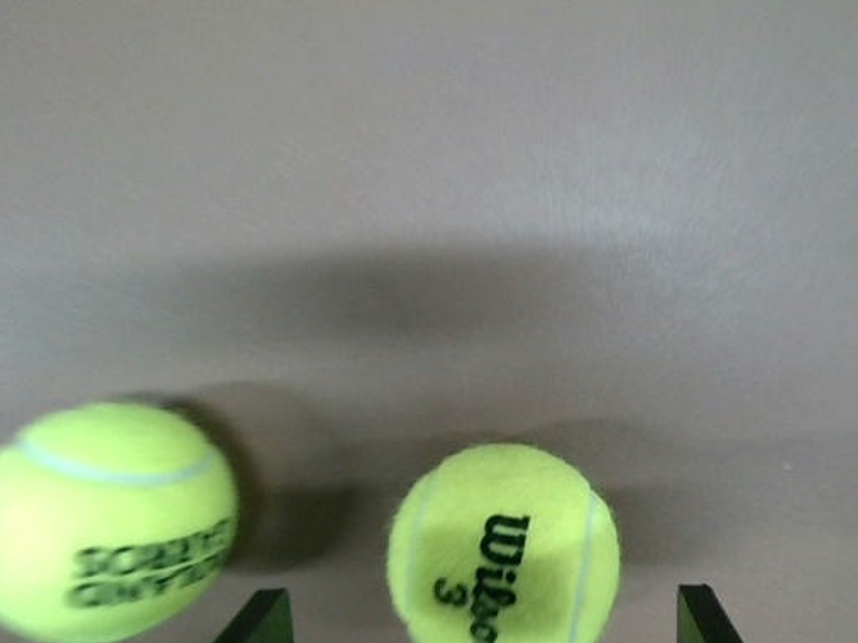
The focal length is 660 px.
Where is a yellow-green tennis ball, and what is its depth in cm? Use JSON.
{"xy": [109, 500], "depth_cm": 17.7}
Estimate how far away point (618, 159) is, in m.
0.21
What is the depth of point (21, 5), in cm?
20.5
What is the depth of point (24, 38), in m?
0.21
